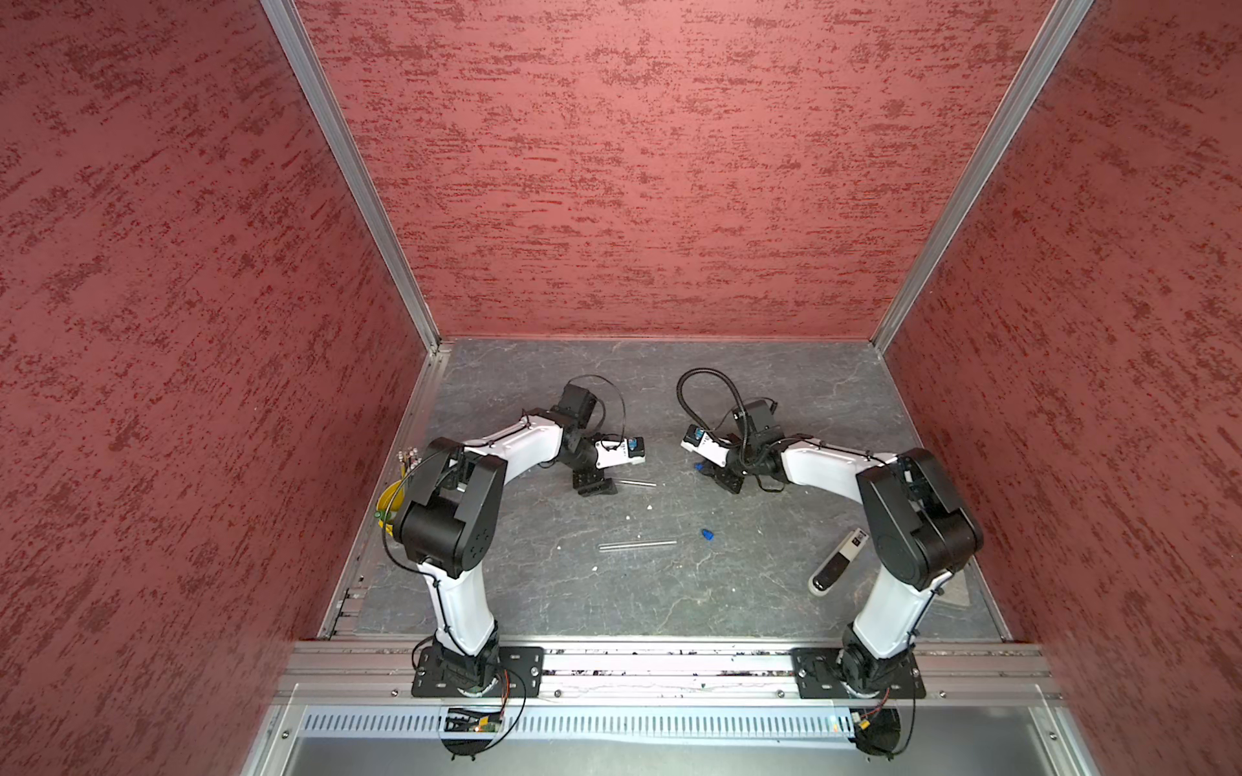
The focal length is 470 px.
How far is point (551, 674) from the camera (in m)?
0.763
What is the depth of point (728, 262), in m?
1.069
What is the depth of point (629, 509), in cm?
94.0
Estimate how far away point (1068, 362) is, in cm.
73.1
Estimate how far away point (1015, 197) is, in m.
0.834
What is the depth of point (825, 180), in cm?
92.5
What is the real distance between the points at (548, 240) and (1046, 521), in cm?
105.6
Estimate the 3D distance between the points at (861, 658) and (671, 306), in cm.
80.7
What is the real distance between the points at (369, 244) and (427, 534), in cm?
74.9
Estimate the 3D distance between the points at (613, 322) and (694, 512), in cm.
53.1
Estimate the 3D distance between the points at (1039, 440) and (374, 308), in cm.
128.0
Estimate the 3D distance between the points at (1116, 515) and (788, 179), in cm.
74.3
